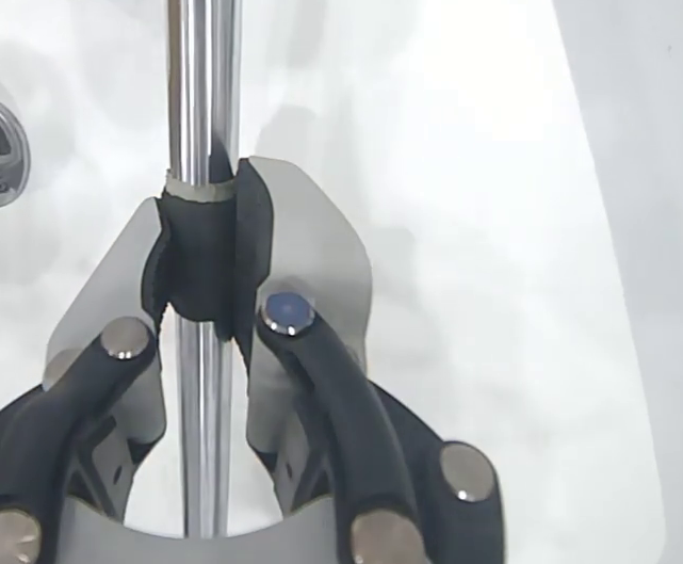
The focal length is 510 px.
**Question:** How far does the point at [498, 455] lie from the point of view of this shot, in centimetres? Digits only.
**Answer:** 19.8

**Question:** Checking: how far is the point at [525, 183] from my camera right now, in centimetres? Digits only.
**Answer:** 16.1

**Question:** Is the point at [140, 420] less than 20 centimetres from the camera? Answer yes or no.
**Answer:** yes

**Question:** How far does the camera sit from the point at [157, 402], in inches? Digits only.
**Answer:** 3.5

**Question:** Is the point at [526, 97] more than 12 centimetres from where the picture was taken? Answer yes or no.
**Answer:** yes

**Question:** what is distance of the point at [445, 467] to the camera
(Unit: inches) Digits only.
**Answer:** 3.1

